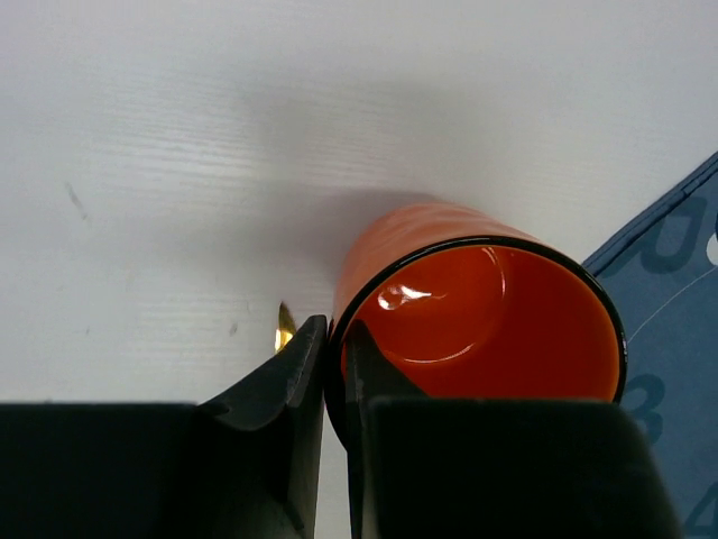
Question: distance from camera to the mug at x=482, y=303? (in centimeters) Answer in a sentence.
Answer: The distance from the camera to the mug at x=482, y=303 is 19.7 cm.

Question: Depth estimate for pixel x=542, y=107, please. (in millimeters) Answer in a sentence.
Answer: Along the camera's viewing axis, pixel x=542, y=107 is 210 mm out.

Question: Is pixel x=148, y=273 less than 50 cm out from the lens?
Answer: Yes

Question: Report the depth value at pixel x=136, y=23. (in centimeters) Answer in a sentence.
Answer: The range from the camera to pixel x=136, y=23 is 17.6 cm.

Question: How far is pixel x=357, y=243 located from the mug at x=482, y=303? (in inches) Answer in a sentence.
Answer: From pixel x=357, y=243 to the mug at x=482, y=303 it is 2.5 in.

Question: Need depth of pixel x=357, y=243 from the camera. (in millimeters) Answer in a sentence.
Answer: Relative to the camera, pixel x=357, y=243 sits at a depth of 209 mm.

